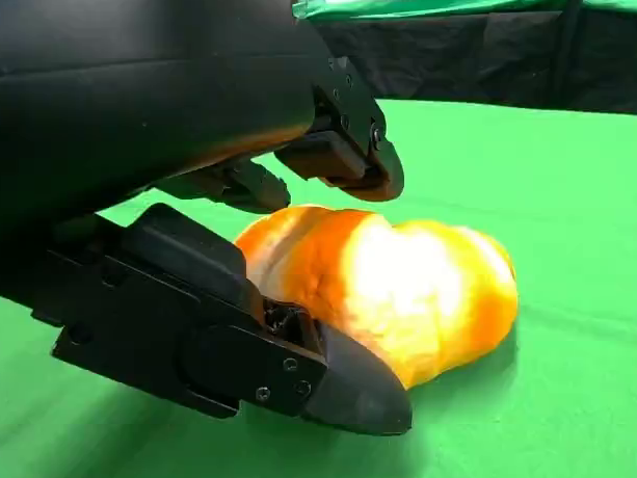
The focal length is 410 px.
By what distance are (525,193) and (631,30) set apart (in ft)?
1.983

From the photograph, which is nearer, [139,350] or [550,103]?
[139,350]

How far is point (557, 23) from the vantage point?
671 millimetres

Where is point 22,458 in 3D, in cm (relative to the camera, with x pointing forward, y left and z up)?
(12.3, 9.0, -6.7)

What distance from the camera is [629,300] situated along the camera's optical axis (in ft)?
0.534

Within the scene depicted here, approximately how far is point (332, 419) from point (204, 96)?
0.235ft

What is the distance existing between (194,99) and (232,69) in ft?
0.036

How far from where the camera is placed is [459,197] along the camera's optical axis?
264 mm

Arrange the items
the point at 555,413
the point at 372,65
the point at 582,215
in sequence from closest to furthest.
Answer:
the point at 555,413, the point at 582,215, the point at 372,65

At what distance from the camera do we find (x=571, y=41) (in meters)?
0.669

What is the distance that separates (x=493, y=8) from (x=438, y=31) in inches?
3.93

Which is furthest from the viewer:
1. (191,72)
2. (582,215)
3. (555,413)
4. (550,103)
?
(550,103)

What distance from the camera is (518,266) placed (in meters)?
0.191

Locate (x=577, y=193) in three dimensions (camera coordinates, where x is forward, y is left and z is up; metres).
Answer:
(0.258, -0.165, 0.029)

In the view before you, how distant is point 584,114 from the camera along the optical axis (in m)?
0.422

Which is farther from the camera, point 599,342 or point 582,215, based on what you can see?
point 582,215

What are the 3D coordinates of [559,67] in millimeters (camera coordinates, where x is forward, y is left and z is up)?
(695, -415, 297)

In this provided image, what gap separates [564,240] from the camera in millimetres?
208

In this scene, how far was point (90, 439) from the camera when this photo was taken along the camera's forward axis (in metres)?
0.127

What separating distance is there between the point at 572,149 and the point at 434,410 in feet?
0.984

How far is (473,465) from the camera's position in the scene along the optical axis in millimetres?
110

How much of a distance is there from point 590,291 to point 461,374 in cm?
7.8

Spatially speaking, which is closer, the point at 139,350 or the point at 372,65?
the point at 139,350
